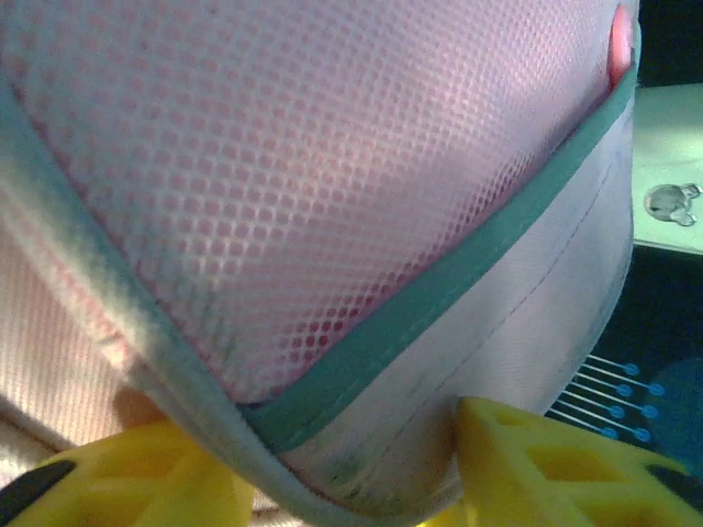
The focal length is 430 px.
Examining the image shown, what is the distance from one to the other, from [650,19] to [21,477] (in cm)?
63.5

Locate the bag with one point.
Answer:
(330, 165)

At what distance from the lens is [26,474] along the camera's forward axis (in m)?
0.06

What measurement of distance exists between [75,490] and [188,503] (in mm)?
15

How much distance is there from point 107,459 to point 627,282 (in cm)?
87.5

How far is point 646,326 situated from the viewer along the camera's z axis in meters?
0.71

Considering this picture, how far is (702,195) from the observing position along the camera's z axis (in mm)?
364

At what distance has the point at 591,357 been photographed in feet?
2.38

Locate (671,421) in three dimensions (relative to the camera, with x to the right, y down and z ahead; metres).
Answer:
(0.474, 0.234, 0.625)

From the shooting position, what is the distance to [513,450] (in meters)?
0.07

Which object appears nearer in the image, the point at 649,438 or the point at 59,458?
the point at 59,458

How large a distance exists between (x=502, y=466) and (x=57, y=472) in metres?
0.07

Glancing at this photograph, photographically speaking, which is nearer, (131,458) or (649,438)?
(131,458)

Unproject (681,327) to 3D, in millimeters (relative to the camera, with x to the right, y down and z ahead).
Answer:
(532, 104, 681)

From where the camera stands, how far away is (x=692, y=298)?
0.69 meters

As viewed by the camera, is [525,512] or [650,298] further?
[650,298]

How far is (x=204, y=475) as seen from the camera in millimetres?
64

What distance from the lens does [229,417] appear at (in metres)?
0.06
